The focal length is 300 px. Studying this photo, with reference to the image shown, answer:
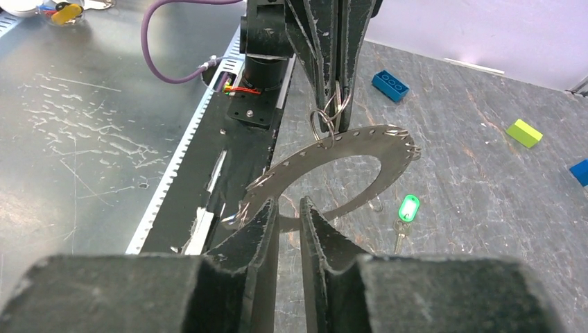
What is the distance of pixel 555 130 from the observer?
60.7cm

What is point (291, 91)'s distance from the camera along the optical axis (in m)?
0.532

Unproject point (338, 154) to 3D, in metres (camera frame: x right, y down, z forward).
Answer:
(0.027, -0.008, 0.173)

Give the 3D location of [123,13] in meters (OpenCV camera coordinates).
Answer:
(-0.320, -0.292, 0.564)

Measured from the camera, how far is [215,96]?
0.484 m

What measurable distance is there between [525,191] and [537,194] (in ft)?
0.069

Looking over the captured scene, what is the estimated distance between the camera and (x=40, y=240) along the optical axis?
323mm

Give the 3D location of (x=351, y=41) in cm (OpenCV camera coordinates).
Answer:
(2.9, -6.2, 14.6)

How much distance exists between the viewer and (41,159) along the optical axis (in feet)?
1.224

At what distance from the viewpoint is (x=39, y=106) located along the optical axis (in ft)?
1.365

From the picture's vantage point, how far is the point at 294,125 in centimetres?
48.6

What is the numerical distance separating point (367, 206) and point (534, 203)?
29.3cm

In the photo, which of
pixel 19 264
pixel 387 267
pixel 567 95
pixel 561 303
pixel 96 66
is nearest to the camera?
pixel 387 267

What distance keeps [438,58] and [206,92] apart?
0.527 m

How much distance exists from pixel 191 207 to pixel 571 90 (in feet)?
3.162

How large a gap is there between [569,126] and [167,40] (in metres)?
0.825

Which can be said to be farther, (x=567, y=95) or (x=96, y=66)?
(x=567, y=95)

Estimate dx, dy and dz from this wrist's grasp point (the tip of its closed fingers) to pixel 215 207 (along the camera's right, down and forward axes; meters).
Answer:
(-0.096, 0.035, 0.232)

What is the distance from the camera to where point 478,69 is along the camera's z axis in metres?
0.683

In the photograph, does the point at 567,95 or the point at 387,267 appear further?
the point at 567,95

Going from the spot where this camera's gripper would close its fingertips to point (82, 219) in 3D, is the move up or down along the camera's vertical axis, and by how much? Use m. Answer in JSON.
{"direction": "down", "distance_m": 0.043}

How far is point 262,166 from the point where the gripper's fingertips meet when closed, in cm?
28.4

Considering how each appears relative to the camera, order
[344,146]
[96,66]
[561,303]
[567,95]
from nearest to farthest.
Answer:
[344,146] → [561,303] → [96,66] → [567,95]

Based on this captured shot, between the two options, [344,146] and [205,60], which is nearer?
[344,146]

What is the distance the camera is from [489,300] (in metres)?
0.031

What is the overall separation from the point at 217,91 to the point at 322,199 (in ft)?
0.824

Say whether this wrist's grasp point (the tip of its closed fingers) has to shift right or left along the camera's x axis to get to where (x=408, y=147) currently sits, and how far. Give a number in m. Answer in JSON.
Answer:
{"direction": "right", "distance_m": 0.076}
